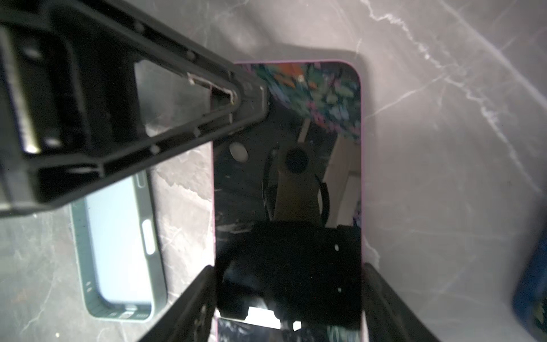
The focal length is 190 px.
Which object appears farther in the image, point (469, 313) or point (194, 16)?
point (194, 16)

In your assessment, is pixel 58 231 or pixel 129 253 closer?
pixel 129 253

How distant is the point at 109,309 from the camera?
0.498ft

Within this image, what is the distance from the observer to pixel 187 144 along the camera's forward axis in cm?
7.3

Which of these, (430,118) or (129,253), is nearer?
(430,118)

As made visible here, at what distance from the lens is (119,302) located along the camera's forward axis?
148 mm

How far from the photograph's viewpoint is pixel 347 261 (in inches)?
3.57

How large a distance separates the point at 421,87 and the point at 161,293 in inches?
7.75

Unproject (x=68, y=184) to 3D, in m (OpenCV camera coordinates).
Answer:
(-0.061, 0.005, 0.054)

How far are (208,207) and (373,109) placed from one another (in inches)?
4.30

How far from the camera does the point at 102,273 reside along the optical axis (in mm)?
153

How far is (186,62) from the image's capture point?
0.225 ft

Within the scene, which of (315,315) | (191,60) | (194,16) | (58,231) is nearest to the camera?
(191,60)

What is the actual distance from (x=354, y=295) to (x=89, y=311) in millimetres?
211

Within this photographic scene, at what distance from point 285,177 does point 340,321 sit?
0.227 ft

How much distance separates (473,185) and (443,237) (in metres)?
0.025

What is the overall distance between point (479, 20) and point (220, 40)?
12.9 cm

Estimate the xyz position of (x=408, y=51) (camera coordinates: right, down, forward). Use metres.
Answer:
(0.058, -0.050, 0.090)

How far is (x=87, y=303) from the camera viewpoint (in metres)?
0.158

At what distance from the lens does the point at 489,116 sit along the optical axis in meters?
0.082

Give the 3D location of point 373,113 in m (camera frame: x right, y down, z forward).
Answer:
(0.043, -0.024, 0.094)

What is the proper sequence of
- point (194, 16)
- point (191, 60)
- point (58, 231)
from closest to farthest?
point (191, 60) < point (194, 16) < point (58, 231)

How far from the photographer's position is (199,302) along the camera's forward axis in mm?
73
